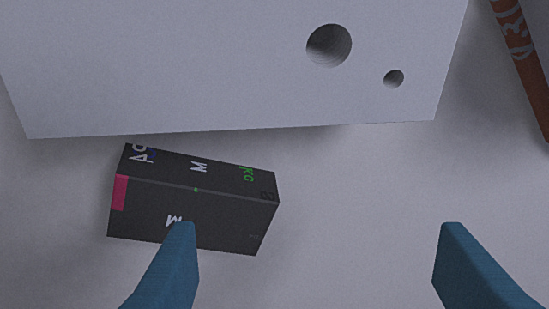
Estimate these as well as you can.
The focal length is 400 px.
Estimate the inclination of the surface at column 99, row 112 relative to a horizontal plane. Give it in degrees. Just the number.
0
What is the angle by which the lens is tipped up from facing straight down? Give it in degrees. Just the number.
37
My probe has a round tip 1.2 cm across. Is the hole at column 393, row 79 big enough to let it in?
Nope
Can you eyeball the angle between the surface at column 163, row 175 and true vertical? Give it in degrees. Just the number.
0
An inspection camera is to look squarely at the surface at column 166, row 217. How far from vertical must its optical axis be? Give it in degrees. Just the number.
0
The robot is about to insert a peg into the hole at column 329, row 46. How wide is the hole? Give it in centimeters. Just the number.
1.2
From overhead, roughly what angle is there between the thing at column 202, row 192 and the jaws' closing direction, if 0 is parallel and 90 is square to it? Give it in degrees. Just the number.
19
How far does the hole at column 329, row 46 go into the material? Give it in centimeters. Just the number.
1.9
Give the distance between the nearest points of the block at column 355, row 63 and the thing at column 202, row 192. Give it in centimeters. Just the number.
3.1
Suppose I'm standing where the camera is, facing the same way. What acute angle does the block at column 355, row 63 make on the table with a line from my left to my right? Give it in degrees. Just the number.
1
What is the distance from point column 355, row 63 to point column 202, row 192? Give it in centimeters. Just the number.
8.1
